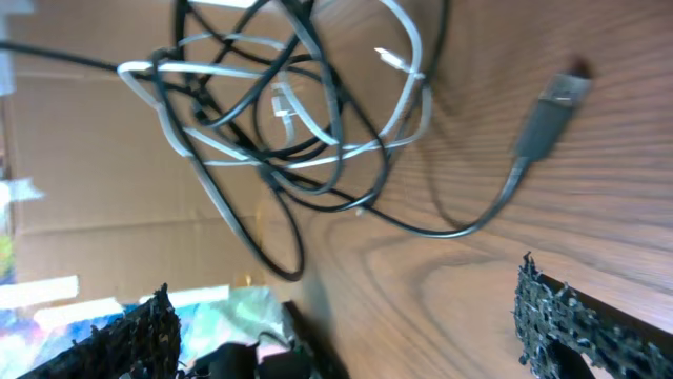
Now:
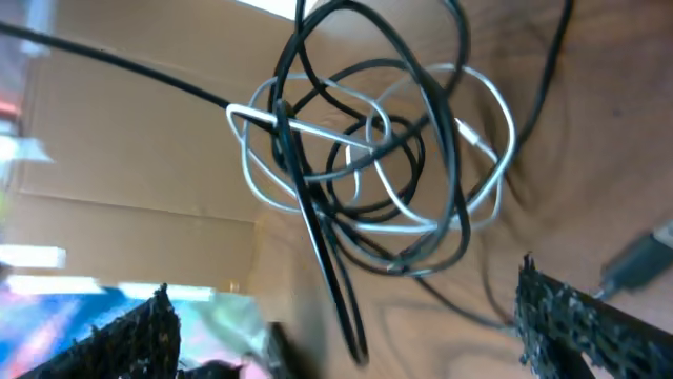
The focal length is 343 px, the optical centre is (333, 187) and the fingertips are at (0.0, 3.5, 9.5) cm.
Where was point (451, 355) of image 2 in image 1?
[421, 277]
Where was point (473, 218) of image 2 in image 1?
[401, 134]
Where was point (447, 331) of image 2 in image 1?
[413, 256]
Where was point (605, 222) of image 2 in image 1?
[511, 103]
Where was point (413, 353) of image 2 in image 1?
[394, 287]
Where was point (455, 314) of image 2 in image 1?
[417, 236]
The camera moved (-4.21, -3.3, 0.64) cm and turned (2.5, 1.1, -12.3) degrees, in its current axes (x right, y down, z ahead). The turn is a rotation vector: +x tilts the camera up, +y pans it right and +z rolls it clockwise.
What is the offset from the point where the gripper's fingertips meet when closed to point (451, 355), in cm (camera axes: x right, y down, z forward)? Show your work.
Match in image 1: (421, 277)
Lens distortion: small
Corrected for the turn = (421, 277) rotated by (-2.5, -1.1, 12.3) degrees = (392, 309)
Shift in x = 392 - 451 = -59 px
Pixels from centre = 392 - 333 = 59 px
Depth = (focal length · move right - pixels from centre · move ahead) / shift = (343 · (-4.21) - 59 · 0.64) / (-59) = (-1444.03 - 37.76) / (-59) = -1481.79 / (-59) = 25.1 cm
Right of the camera ≈ 8.8 cm
Down from the camera ≈ 12.4 cm
Offset = (right, down, depth) - fingertips = (8.8, 12.4, 25.1) - (0.0, 3.5, 9.5) = (8.8, 8.9, 15.6) cm
Between the fingers? no
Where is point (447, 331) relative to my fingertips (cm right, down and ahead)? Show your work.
Match in image 1: (413, 256)
Lens distortion: small
Corrected for the turn = (413, 256) rotated by (-2.5, -1.1, 12.3) degrees = (389, 286)
Shift in x = 389 - 447 = -58 px
Pixels from centre = 389 - 333 = 56 px
Depth = (focal length · move right - pixels from centre · move ahead) / shift = (343 · (-4.21) - 56 · 0.64) / (-58) = (-1444.03 - 35.84) / (-58) = -1479.87 / (-58) = 25.5 cm
Right of the camera = (x - centre x) · depth / focal length = (447 - 333) · 25.5 / 343 = 8.5 cm
Down from the camera = (y - centre y) · depth / focal length = (331 - 187) · 25.5 / 343 = 10.7 cm
Offset = (right, down, depth) - fingertips = (8.5, 10.7, 25.5) - (0.0, 3.5, 9.5) = (8.5, 7.2, 16.0) cm
Between the fingers? no
